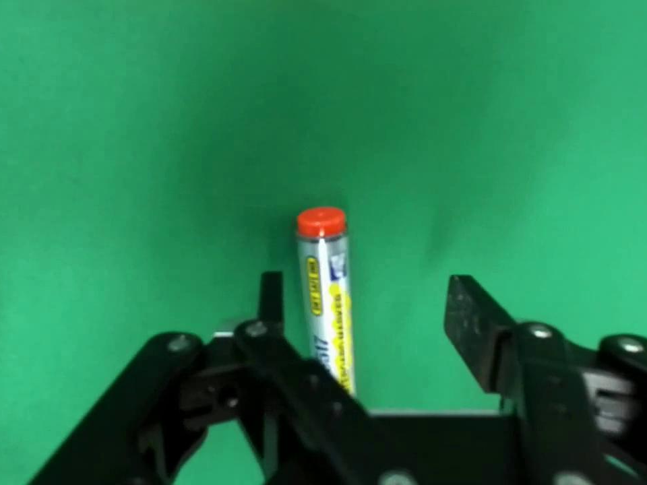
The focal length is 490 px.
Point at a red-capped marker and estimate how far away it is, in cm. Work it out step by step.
Location: (328, 304)
Opposite edges: (306, 302), (350, 300)
Size in pixels = √((350 − 306)² + (302 − 300)²) = 44 px
Physical size ≈ 1.6 cm
Depth = focal length × physical size ÷ size in pixels = 490 × 1.6 ÷ 44 = 17.8 cm
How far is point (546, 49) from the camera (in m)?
0.186
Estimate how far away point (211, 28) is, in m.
0.153
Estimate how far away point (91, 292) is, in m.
0.173
